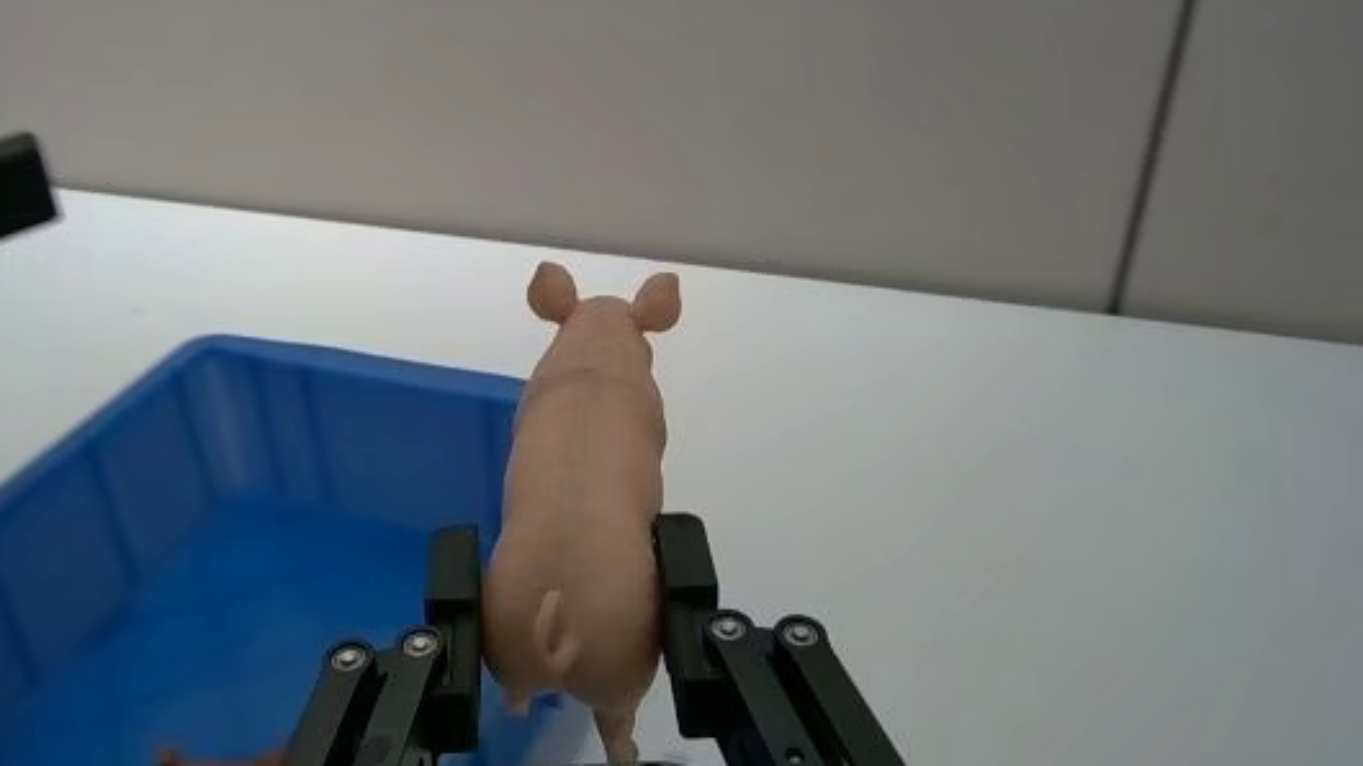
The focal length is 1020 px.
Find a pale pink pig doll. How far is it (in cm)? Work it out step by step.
Position in the image: (582, 479)
Endpoints: (505, 506), (654, 516)
Span in pixels = √((654 − 505)² + (516 − 506)²) = 149 px
Actual span ≈ 2.3 cm
Depth = focal length × actual span / span in pixels = 1020 × 2.3 / 149 = 15.7 cm
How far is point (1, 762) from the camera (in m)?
0.300
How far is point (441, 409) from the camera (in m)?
0.357
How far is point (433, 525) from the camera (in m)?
0.384
